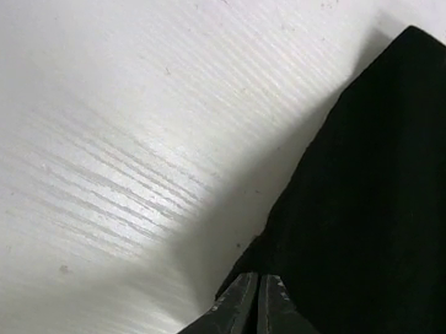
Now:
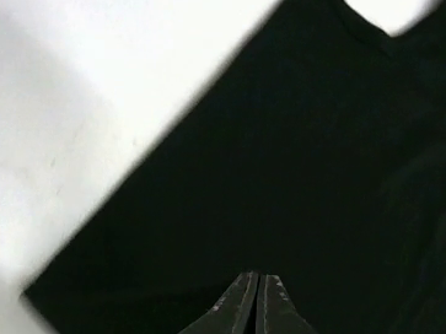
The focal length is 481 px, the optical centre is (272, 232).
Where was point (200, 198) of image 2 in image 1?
hidden
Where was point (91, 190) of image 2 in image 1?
out of view
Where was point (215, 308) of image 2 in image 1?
on the gripper
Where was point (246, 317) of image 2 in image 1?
on the gripper
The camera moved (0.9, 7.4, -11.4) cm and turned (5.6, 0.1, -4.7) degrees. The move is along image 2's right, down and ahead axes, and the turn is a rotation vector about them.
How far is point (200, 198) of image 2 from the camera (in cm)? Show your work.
In image 1: hidden, so can't triangulate
Estimated depth ≈ 29.5 cm
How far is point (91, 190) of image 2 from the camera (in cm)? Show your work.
In image 1: out of view, so can't triangulate
Estimated depth ≈ 25.8 cm
